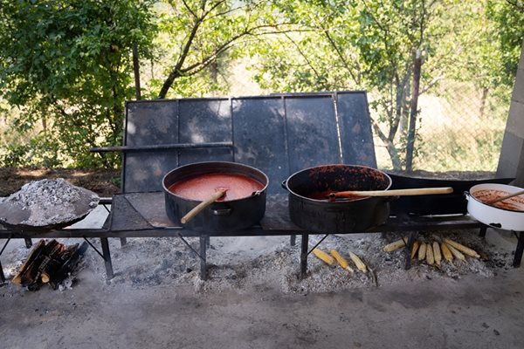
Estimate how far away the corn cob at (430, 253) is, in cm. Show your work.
Endpoints: (428, 243), (430, 265)
Actual size ~ 23.9 cm
Size in the image = sqrt((430 - 428)**2 + (265 - 243)**2) = 22 px
Focal length ~ 430 px
Depth = focal length * actual size / size in the image = 430 * 23.9 / 22 = 467.1 cm
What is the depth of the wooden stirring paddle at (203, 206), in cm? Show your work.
Endpoints: (181, 223), (226, 188)
Actual size ~ 44.9 cm
Size in the image = sqrt((226 - 181)**2 + (223 - 188)**2) = 57 px
Depth = focal length * actual size / size in the image = 430 * 44.9 / 57 = 338.7 cm
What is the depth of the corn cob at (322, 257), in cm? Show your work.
Endpoints: (313, 250), (334, 264)
Actual size ~ 27.0 cm
Size in the image = sqrt((334 - 313)**2 + (264 - 250)**2) = 25 px
Depth = focal length * actual size / size in the image = 430 * 27.0 / 25 = 464.4 cm
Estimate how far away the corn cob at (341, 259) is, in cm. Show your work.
Endpoints: (331, 249), (352, 272)
Actual size ~ 33.7 cm
Size in the image = sqrt((352 - 331)**2 + (272 - 249)**2) = 31 px
Depth = focal length * actual size / size in the image = 430 * 33.7 / 31 = 467.5 cm
